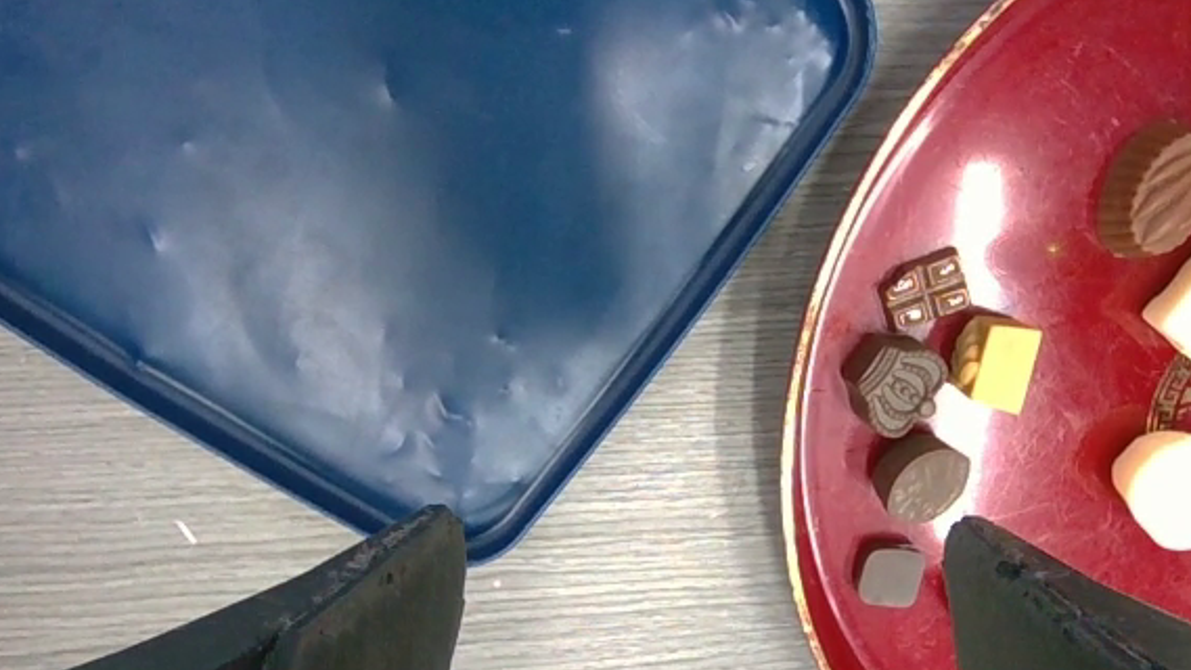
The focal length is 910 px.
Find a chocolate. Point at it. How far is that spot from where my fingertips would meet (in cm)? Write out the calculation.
Where the fingertips would meet: pixel (700, 531), depth ≈ 14.9 cm
Chocolate: pixel (1156, 195), depth ≈ 23.3 cm
Forward = object depth - fingertip depth = 23.3 - 14.9 = 8.4 cm
Right of the fingertips ≈ 11.7 cm
Down from the fingertips ≈ -7.6 cm
Straight-line distance = √(forward² + right² + down²) = √(8.4² + 11.7² + (-7.6)²) = 16.3 cm
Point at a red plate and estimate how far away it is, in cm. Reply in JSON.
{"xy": [1089, 59], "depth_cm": 23.4}
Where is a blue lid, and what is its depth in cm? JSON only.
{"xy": [354, 166], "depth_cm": 21.8}
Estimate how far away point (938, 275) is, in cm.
24.1
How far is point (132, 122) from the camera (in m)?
0.208
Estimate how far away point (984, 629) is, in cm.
12.6
